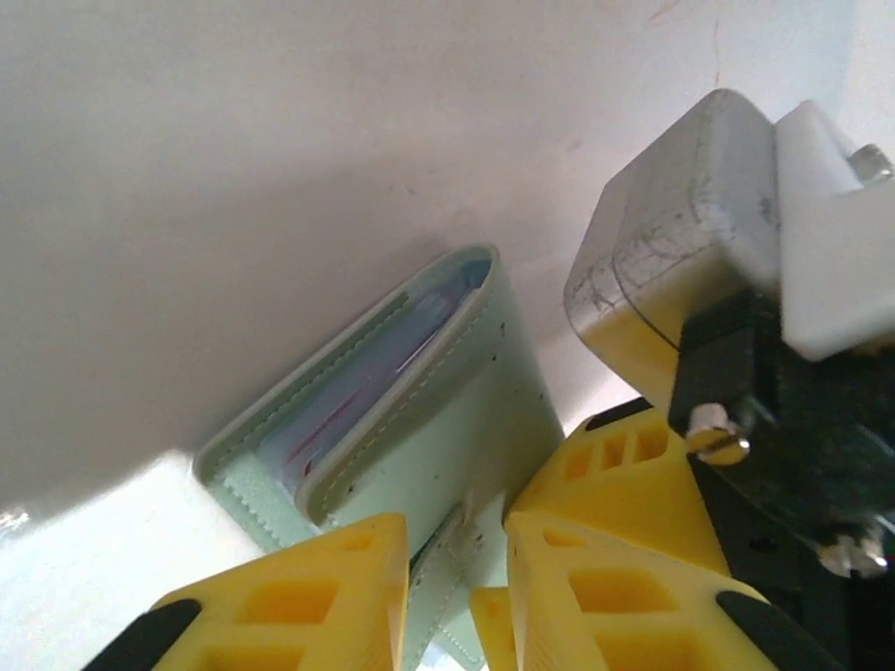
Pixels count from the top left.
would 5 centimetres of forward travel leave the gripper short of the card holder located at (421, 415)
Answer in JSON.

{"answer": false}

